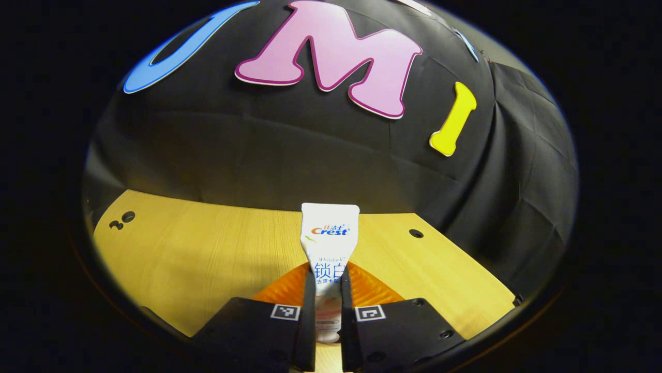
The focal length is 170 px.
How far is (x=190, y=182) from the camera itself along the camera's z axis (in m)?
0.291

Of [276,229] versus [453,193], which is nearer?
[276,229]

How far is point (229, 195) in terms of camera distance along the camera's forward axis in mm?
347

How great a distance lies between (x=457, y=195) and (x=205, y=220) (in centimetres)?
93.0

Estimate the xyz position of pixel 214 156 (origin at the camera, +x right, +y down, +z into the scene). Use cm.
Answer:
(-24.1, -8.1, 28.0)

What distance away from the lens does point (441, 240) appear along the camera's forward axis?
450 millimetres

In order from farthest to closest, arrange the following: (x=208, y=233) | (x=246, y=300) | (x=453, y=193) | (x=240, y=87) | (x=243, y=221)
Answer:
(x=453, y=193) > (x=243, y=221) > (x=208, y=233) > (x=240, y=87) > (x=246, y=300)

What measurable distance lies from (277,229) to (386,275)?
258 millimetres

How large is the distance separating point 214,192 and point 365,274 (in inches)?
15.05

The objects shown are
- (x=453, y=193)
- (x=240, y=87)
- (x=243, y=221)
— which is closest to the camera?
(x=240, y=87)

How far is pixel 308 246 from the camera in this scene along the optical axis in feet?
0.403

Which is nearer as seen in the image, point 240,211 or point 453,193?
point 240,211

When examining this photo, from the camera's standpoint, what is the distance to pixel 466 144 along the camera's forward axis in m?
0.452

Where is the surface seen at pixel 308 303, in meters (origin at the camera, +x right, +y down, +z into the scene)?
(-0.012, 0.075, 0.075)

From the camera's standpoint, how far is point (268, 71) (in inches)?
8.15

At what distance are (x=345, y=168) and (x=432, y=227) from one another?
0.446 meters

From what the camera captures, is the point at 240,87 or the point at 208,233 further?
the point at 208,233

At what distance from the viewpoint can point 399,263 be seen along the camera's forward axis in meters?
0.320

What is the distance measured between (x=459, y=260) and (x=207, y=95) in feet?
2.567

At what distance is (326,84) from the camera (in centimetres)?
25.3

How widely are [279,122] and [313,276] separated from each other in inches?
11.46

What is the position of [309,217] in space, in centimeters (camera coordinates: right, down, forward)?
(-1.6, 2.5, 13.3)

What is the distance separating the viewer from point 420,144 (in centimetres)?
39.5
